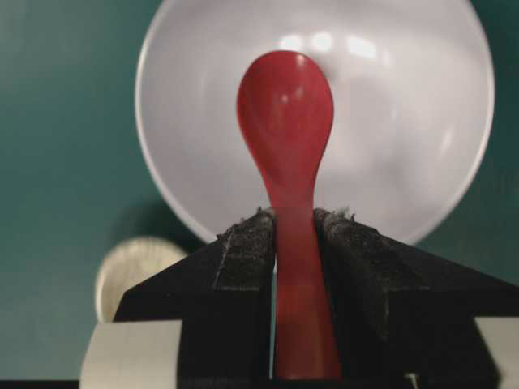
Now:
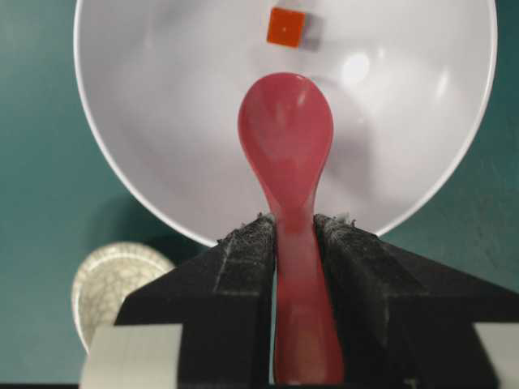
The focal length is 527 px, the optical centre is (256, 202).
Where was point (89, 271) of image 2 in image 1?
[115, 260]
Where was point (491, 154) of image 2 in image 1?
[480, 196]
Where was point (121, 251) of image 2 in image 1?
[147, 246]
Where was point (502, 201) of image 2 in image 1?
[485, 238]
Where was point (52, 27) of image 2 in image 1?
[107, 39]
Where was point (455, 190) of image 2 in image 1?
[445, 223]
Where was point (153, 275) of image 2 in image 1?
hidden
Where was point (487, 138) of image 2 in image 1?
[478, 182]
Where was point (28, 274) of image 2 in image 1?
[53, 258]
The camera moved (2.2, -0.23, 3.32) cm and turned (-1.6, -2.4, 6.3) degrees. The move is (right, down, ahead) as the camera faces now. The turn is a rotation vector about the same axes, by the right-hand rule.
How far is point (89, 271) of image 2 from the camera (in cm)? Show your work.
Match in image 1: (115, 260)
Lens distortion: small
Without the rotation = (115, 260) rotated by (1.6, 2.4, -6.3) degrees = (145, 258)
Shift in x = 145 − 89 = 56 px
Pixels from centre = 145 − 256 = -111 px
Depth = (focal length × move right − pixels from centre × move ahead) / shift = (527 × 2.2 − (-111) × 3.32) / 56 = (1159.4 − (-368.52)) / 56 = 1527.92 / 56 = 27.3 cm
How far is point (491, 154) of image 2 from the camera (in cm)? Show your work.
Match in image 1: (480, 196)
Lens distortion: small
Without the rotation = (480, 196) rotated by (1.6, 2.4, -6.3) degrees = (504, 155)
Shift in x = 504 − 491 = 13 px
Pixels from centre = 504 − 256 = 248 px
Depth = (focal length × move right − pixels from centre × move ahead) / shift = (527 × 2.2 − 248 × 3.32) / 13 = (1159.4 − 823.36) / 13 = 336.04 / 13 = 25.8 cm
